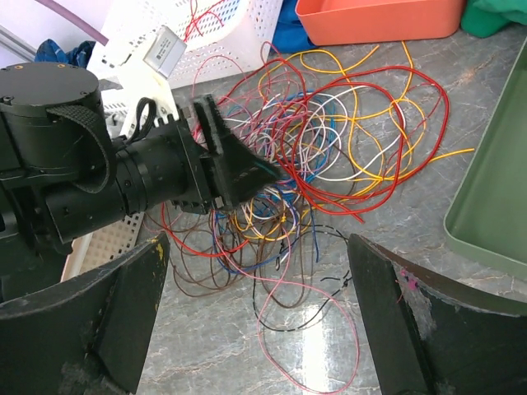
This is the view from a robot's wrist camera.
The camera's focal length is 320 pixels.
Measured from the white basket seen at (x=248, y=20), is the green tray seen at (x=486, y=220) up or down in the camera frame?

down

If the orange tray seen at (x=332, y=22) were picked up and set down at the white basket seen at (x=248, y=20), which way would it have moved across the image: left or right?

left

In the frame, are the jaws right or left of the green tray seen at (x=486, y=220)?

left

